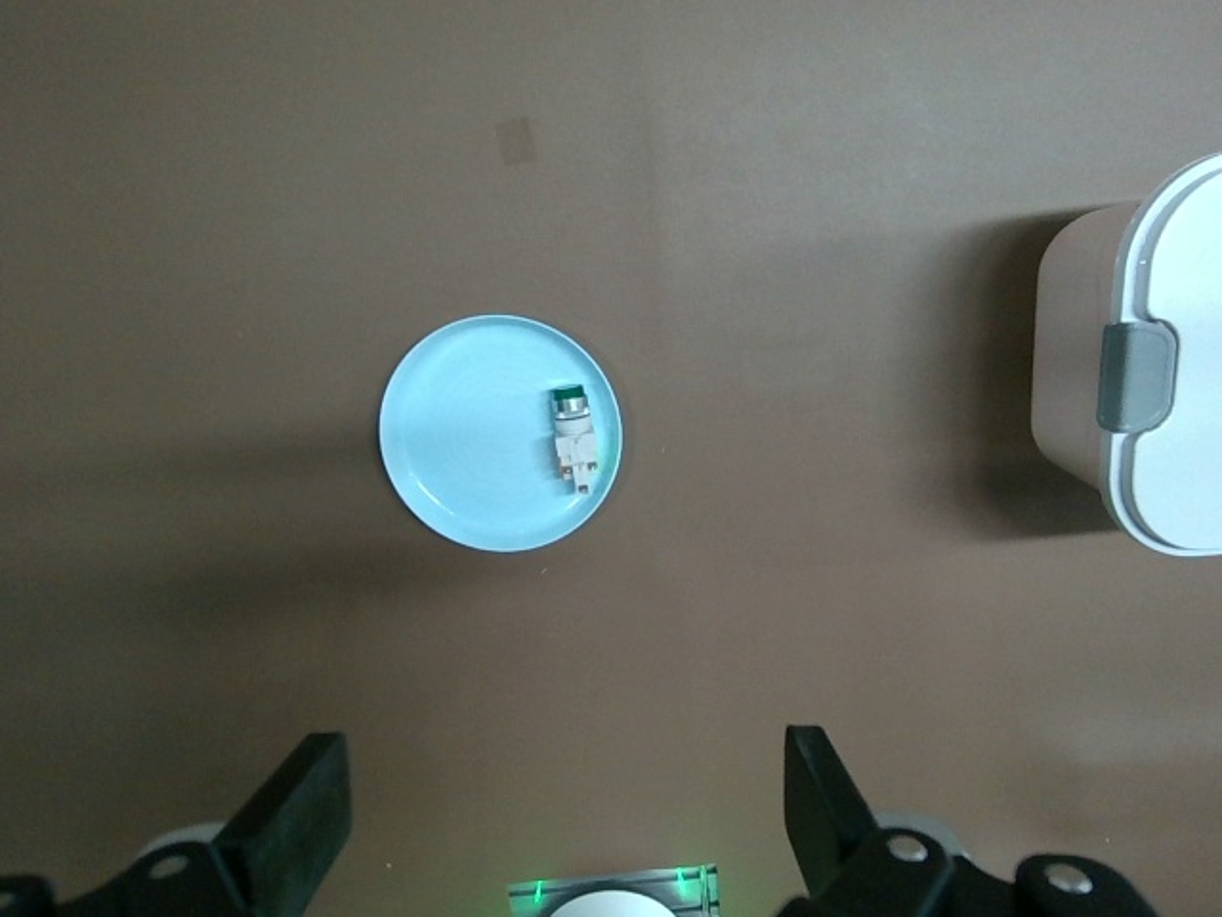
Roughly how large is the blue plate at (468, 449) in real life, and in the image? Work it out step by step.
True span ≈ 18.5 cm
Edge pixels: (380, 433), (621, 433)
Span in pixels = 621 − 380 = 241 px
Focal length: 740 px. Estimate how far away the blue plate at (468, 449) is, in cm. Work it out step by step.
Depth = focal length × true span ÷ span in pixels = 740 × 18.5 ÷ 241 = 56.8 cm
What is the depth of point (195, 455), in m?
0.579
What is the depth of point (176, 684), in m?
0.627
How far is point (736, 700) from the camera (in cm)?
64.3
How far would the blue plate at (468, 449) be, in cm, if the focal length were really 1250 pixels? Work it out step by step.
Depth = focal length × true span ÷ span in pixels = 1250 × 18.5 ÷ 241 = 96.0 cm
